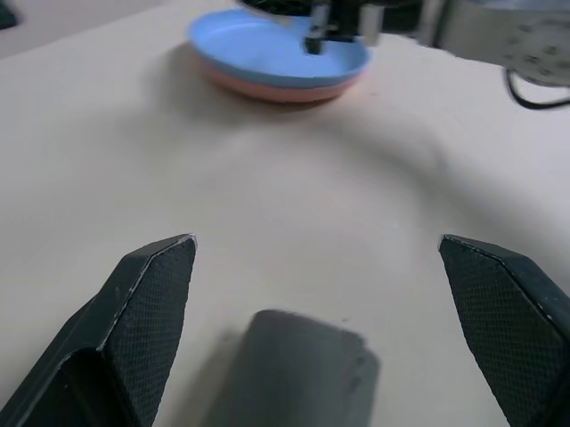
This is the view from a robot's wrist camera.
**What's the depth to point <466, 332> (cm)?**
8.8

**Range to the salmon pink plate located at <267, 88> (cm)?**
31.6

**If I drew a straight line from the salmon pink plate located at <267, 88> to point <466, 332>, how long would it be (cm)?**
27.8

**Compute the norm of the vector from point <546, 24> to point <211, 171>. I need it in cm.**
23.6

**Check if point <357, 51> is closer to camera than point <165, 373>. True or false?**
false

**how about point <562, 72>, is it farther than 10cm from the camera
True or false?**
true

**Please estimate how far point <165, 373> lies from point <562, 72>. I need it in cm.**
27.3

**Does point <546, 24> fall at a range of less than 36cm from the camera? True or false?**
true

